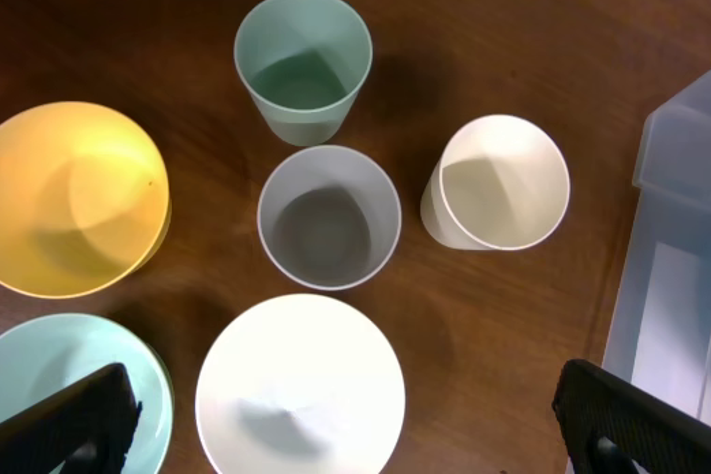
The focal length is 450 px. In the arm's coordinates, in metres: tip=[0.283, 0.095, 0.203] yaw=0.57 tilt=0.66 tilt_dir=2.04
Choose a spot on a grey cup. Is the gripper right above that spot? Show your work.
Grey cup: pixel (329, 205)
Where the gripper would land: (323, 340)
Offset right in the picture ≈ 0.002 m
Offset up in the picture ≈ 0.092 m
Picture right, in the arm's axes = (cos(yaw), sin(yaw)) = (cos(0.57), sin(0.57)) = (0.842, 0.540)
Picture up, in the arm's axes = (-sin(yaw), cos(yaw)) = (-0.540, 0.842)
Move = offset right × picture right + offset up × picture up = 0.002 × (0.842, 0.540) + 0.092 × (-0.540, 0.842) = (-0.048, 0.079) m
Target = tip + move = (0.283, 0.095) + (-0.048, 0.079) = (0.235, 0.174) m
Distance to move = √((-0.048)² + 0.079²) = 0.092 m
Lined up (within 0.02 m)? 0.092 ≥ 0.02, so no
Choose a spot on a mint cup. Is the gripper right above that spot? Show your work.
Mint cup: pixel (302, 41)
Where the gripper would land: (323, 340)
Offset right in the picture ≈ -0.019 m
Offset up in the picture ≈ 0.193 m
Picture right, in the arm's axes = (cos(yaw), sin(yaw)) = (cos(0.57), sin(0.57)) = (0.842, 0.540)
Picture up, in the arm's axes = (-sin(yaw), cos(yaw)) = (-0.540, 0.842)
Move = offset right × picture right + offset up × picture up = -0.019 × (0.842, 0.540) + 0.193 × (-0.540, 0.842) = (-0.120, 0.152) m
Target = tip + move = (0.283, 0.095) + (-0.120, 0.152) = (0.163, 0.247) m
Distance to move = √((-0.120)² + 0.152²) = 0.194 m
Lined up (within 0.02 m)? 0.194 ≥ 0.02, so no
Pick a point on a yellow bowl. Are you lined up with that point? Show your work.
Yellow bowl: pixel (66, 201)
Where the gripper would land: (323, 340)
Offset right in the picture ≈ -0.178 m
Offset up in the picture ≈ 0.091 m
Picture right, in the arm's axes = (cos(yaw), sin(yaw)) = (cos(0.57), sin(0.57)) = (0.842, 0.540)
Picture up, in the arm's axes = (-sin(yaw), cos(yaw)) = (-0.540, 0.842)
Move = offset right × picture right + offset up × picture up = -0.178 × (0.842, 0.540) + 0.091 × (-0.540, 0.842) = (-0.199, -0.019) m
Target = tip + move = (0.283, 0.095) + (-0.199, -0.019) = (0.084, 0.076) m
Distance to move = √((-0.199)² + (-0.019)²) = 0.200 m
Lined up (within 0.02 m)? 0.200 ≥ 0.02, so no
